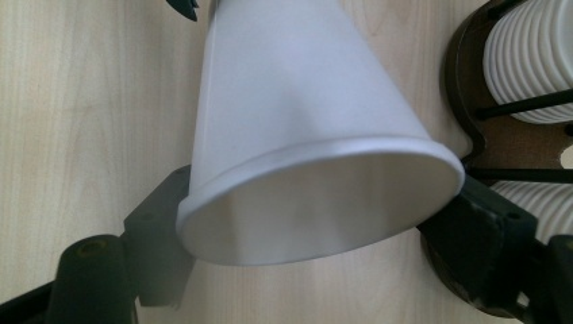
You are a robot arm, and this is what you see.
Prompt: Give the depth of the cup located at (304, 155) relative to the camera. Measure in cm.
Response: The cup located at (304, 155) sits about 4.6 cm away.

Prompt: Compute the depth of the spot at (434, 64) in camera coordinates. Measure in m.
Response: Approximately 0.191 m.

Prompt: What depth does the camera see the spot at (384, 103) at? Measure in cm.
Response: Roughly 6.0 cm from the viewpoint.

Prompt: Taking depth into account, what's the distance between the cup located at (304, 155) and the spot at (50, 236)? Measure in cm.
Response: I get 18.2 cm.

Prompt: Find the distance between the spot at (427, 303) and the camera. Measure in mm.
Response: The spot at (427, 303) sits about 187 mm away.

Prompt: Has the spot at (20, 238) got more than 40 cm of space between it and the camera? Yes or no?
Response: No

